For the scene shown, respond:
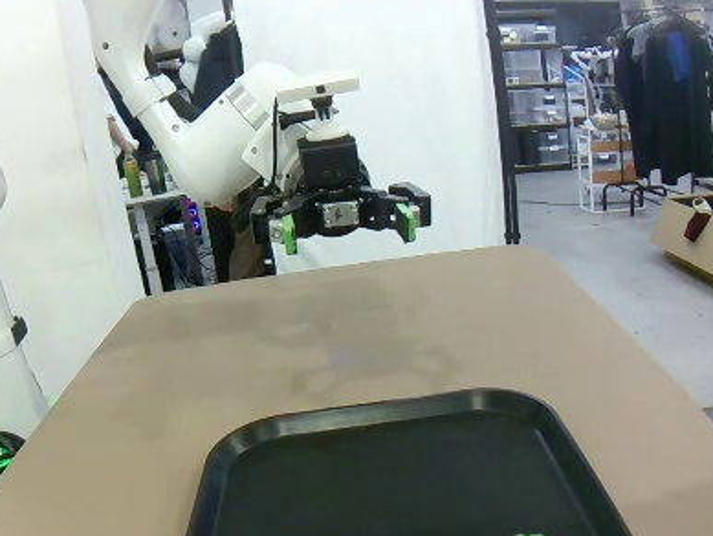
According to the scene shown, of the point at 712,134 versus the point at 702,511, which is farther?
the point at 712,134

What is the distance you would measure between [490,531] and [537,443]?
0.105 metres

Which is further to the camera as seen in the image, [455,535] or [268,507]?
[268,507]

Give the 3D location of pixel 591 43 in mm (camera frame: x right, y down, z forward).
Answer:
(2247, -2162, 5795)

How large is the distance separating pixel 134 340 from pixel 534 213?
4181 millimetres

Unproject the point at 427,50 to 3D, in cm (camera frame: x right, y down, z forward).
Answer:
(27.6, -81.1, 236.9)

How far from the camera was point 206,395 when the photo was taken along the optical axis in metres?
0.597

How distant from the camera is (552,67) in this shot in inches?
232.55

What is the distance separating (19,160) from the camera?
1667 mm

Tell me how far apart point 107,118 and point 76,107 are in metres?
0.219

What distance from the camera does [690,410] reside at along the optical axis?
1.565 ft

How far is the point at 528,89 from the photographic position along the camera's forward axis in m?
5.821

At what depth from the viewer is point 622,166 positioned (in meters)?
4.454

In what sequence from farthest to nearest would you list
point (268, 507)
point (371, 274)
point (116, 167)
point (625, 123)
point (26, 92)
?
point (625, 123) > point (116, 167) > point (26, 92) > point (371, 274) > point (268, 507)

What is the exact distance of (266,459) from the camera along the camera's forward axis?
484 millimetres

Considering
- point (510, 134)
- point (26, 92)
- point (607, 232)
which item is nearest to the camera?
point (26, 92)

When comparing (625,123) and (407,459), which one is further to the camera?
(625,123)

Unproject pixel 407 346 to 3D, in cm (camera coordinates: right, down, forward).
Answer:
(5.2, 7.7, 65.4)

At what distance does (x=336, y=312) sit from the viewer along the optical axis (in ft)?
2.510

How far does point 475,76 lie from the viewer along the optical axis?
7.807ft

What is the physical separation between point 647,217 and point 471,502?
434.3 cm

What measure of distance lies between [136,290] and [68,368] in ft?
1.031

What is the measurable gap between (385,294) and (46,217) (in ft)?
4.251
